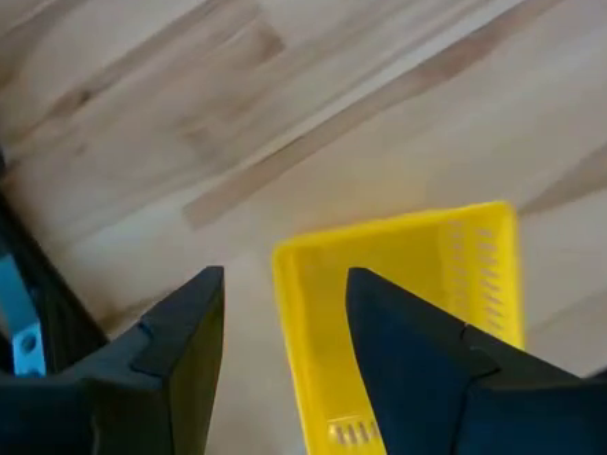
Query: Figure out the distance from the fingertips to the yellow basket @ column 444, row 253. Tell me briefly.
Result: Around 7.4 in, I'd say.
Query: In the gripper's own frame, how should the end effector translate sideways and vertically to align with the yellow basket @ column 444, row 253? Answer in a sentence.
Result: You'd move 4.1 in to the right and 2.3 in down.
